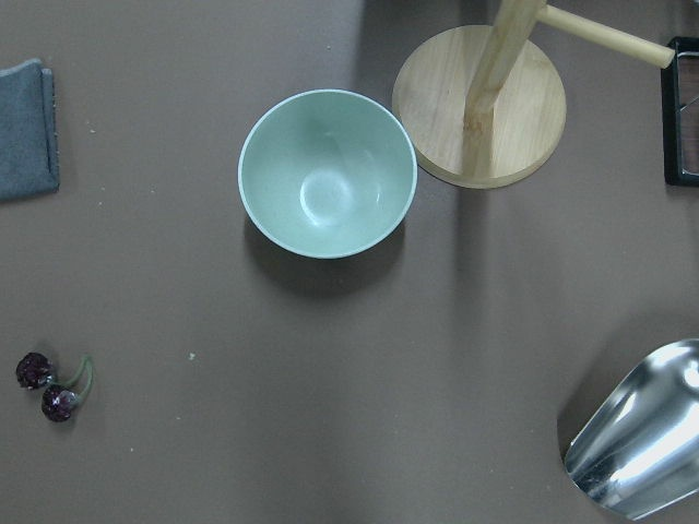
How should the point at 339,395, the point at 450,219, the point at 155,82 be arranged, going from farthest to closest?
1. the point at 155,82
2. the point at 450,219
3. the point at 339,395

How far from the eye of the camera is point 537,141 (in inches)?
16.86

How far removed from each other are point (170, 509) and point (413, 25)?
0.457 metres

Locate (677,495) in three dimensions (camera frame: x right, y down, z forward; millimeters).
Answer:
(234, 168, 359)

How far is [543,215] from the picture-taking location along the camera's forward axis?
426 mm

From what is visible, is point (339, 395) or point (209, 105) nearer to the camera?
point (339, 395)

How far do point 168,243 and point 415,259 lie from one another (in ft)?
0.683

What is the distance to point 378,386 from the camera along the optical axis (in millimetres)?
401

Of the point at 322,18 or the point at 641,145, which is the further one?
the point at 322,18

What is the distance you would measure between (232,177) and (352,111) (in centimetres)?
12.0

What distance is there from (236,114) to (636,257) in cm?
36.2

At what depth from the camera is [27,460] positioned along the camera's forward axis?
39.5 cm

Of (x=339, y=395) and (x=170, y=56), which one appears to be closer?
(x=339, y=395)

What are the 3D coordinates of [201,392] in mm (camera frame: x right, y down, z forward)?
(-119, 105, 402)

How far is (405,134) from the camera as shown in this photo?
0.383 m

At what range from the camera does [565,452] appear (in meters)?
0.388

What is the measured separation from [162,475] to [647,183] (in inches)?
18.21

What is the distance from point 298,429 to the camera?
0.395 metres

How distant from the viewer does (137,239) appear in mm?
428

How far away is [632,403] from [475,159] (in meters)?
0.223

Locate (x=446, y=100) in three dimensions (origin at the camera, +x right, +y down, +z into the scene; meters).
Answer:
(0.082, -0.138, 0.437)

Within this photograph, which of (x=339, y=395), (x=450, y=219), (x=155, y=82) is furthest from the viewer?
(x=155, y=82)

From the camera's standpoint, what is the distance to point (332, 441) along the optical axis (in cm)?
39.3
